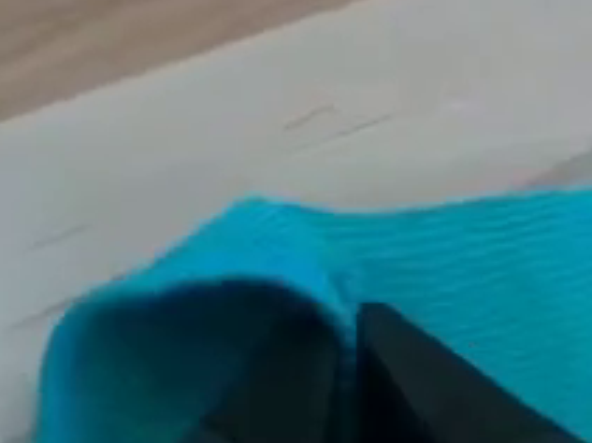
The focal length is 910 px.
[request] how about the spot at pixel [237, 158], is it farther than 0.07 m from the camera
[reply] Yes
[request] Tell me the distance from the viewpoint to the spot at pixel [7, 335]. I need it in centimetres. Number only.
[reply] 12.5
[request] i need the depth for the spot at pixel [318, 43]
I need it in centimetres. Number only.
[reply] 16.1
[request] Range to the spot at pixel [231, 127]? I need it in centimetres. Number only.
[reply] 14.9
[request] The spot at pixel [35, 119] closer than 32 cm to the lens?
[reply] Yes
